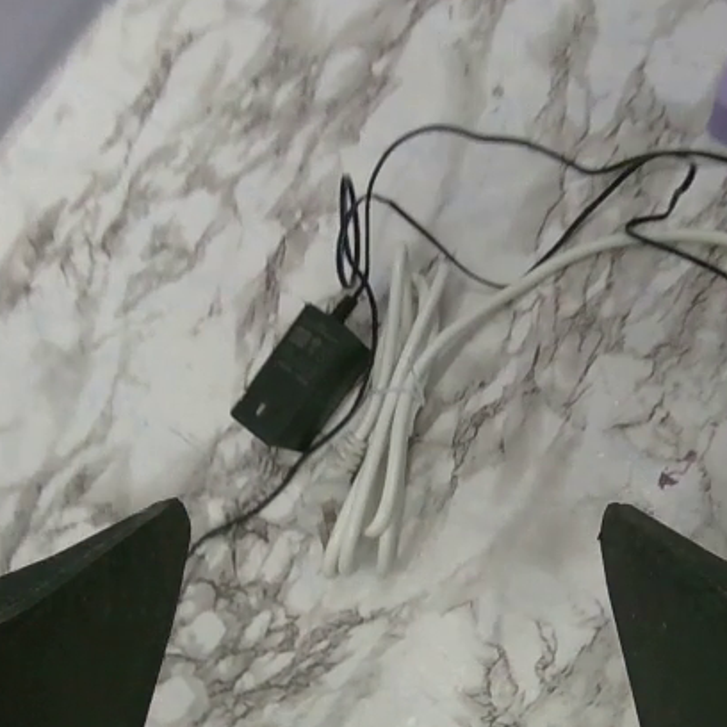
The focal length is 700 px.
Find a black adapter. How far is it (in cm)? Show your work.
Position in the image: (318, 360)
Edges: (260, 439), (345, 327)
Size in the image = sqrt((345 - 260)^2 + (439 - 327)^2) = 141 px
Physical size ≈ 7.3 cm
Distance = focal length * physical size / size in the image = 700 * 7.3 / 141 = 36.2 cm
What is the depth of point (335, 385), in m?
0.381
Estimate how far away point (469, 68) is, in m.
0.417
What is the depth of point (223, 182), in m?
0.446
